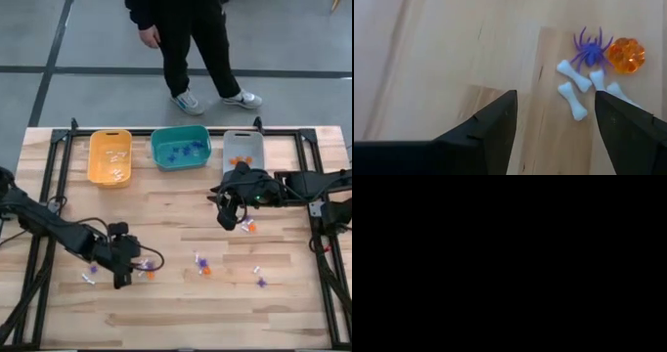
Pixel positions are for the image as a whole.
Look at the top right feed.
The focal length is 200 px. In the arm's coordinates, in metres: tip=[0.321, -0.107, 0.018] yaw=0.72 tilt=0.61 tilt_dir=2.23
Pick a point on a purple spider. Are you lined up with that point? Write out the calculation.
Purple spider: at (590, 50)
Where the gripper would land, going straight down: (553, 102)
Gap right in the image ≈ 0.026 m
Gap up in the image ≈ 0.034 m
Image right, in the arm's axes = (cos(yaw), sin(yaw)) = (cos(0.72), sin(0.72)) = (0.752, 0.659)
Image up, in the arm's axes = (-sin(yaw), cos(yaw)) = (-0.659, 0.752)
Move = gap right × image right + gap up × image up = 0.026 × (0.752, 0.659) + 0.034 × (-0.659, 0.752) = (-0.003, 0.043) m
New position = tip + move = (0.321, -0.107) + (-0.003, 0.043) = (0.318, -0.064) m
Length of the move = √((-0.003)² + 0.043²) = 0.043 m
Lined up (within 0.02 m)? 0.043 ≥ 0.02, so no
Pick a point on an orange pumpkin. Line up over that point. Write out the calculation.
Orange pumpkin: at (626, 55)
Where the gripper would land, going straight down: (553, 102)
Gap right in the image ≈ 0.048 m
Gap up in the image ≈ 0.029 m
Image right, in the arm's axes = (cos(yaw), sin(yaw)) = (cos(0.72), sin(0.72)) = (0.752, 0.659)
Image up, in the arm's axes = (-sin(yaw), cos(yaw)) = (-0.659, 0.752)
Move = gap right × image right + gap up × image up = 0.048 × (0.752, 0.659) + 0.029 × (-0.659, 0.752) = (0.017, 0.053) m
New position = tip + move = (0.321, -0.107) + (0.017, 0.053) = (0.338, -0.054) m
Length of the move = √(0.017² + 0.053²) = 0.056 m
Lined up before the move (within 0.02 m)? 0.056 ≥ 0.02, so no
